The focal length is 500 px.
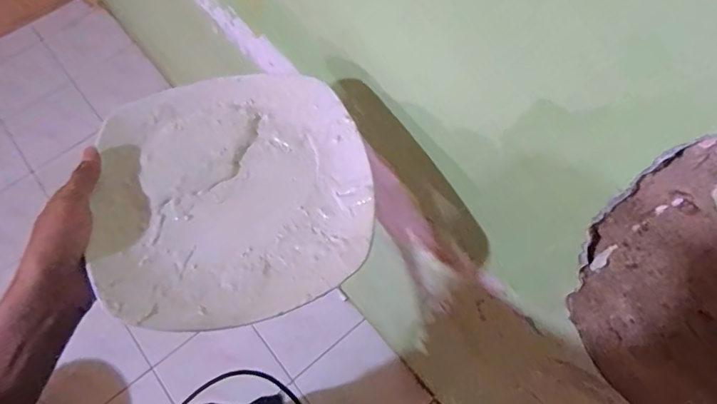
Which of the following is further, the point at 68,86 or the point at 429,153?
the point at 68,86

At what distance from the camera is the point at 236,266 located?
0.40 metres

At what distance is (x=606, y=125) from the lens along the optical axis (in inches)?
11.11

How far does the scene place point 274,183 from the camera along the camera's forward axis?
442 mm

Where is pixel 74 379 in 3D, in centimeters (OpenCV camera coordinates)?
(-82.6, 51.5, 145.1)

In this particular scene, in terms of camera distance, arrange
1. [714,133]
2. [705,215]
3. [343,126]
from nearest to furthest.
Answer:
1. [714,133]
2. [705,215]
3. [343,126]

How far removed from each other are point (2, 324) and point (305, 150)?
0.27 metres

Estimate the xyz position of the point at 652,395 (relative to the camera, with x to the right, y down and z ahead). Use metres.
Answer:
(0.249, 0.164, 0.423)

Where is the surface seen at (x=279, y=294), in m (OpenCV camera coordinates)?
(-0.060, 0.070, 0.378)

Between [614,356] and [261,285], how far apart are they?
1.018 feet

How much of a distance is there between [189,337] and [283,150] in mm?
1257

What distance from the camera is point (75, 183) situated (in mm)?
400

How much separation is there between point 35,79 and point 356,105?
1981 millimetres

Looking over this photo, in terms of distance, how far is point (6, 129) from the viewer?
6.351ft

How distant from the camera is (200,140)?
0.46m

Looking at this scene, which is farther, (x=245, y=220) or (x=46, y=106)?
(x=46, y=106)

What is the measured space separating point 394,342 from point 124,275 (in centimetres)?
118.8

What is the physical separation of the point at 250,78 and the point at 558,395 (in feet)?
3.88

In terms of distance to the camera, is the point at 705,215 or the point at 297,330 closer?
the point at 705,215

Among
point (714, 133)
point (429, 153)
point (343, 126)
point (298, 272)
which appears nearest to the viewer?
point (714, 133)

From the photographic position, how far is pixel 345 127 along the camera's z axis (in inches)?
17.75

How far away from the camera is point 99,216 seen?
40.7cm

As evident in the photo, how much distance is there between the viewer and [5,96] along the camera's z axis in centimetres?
197.2
